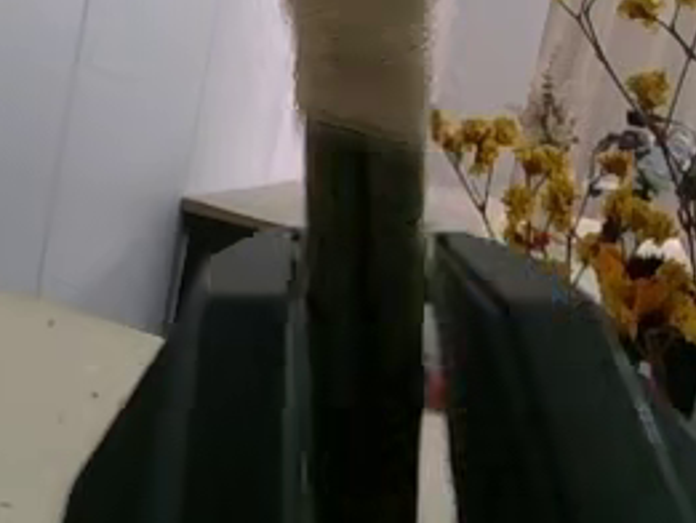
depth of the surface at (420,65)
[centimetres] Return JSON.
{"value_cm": 8.7}
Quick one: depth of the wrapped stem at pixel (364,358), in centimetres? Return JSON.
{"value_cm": 9.0}
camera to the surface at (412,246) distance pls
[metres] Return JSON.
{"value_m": 0.090}
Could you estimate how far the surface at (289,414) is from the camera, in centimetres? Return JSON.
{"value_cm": 7.1}
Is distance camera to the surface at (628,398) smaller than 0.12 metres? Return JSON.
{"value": true}
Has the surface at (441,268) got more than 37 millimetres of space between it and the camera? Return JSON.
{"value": true}
